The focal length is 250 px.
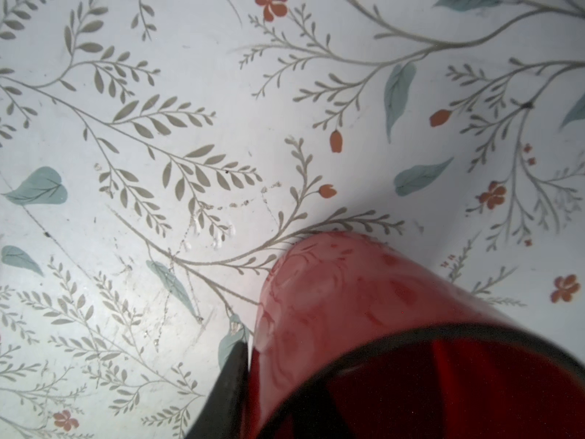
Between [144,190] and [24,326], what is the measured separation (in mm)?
104

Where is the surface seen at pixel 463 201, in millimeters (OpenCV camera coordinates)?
(89, -9, 138)

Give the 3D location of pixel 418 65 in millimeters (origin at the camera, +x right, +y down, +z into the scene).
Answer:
(59, -69, 121)

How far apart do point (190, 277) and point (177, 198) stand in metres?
0.041

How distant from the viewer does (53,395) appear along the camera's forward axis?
0.138 m

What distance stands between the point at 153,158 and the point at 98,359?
0.380ft

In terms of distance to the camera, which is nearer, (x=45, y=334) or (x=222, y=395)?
(x=222, y=395)

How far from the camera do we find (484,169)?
13.5 centimetres

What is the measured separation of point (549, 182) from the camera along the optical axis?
14.0 centimetres

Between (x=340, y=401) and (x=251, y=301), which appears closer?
(x=340, y=401)

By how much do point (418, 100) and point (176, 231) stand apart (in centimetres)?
13.7

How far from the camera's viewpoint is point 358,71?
4.69 inches

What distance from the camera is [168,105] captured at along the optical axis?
0.113 m

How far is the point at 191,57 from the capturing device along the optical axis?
11.0 centimetres

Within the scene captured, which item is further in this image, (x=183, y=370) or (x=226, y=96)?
(x=183, y=370)

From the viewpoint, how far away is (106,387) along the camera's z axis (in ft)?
0.461

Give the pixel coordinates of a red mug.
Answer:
(343, 297)

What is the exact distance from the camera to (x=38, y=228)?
11.8 centimetres
